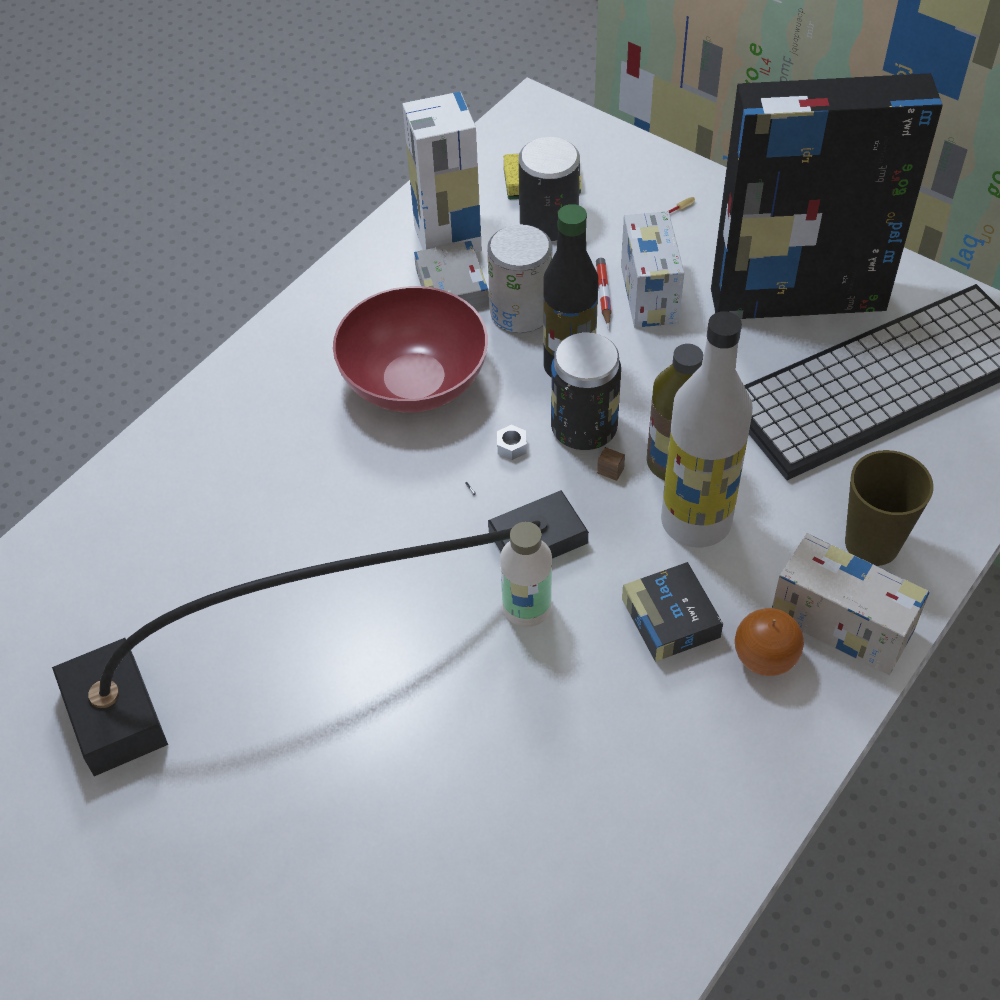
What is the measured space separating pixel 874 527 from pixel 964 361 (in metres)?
0.316

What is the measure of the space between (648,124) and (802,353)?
0.651 metres

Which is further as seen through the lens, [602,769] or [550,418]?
[550,418]

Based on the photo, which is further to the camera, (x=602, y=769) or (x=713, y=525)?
(x=713, y=525)

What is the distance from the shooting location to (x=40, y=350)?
270.1 cm

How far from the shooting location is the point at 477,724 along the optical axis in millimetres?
1403

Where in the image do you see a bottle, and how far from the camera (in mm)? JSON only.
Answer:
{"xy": [707, 442], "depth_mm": 1378}

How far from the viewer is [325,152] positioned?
3.013m

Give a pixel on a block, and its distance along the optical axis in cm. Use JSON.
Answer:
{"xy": [611, 463], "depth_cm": 155.5}

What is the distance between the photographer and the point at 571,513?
4.983 feet

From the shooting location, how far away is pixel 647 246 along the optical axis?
166.7cm

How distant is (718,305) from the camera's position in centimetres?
169.1

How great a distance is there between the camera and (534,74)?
314.8 cm

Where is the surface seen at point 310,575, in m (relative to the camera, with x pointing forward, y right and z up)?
(1.337, -0.175, -0.070)

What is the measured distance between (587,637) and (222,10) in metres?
2.358

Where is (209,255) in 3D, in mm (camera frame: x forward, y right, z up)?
(2840, -571, 481)

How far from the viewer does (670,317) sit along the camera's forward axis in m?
1.699

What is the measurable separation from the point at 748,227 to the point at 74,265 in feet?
5.482

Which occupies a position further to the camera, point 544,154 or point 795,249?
point 544,154
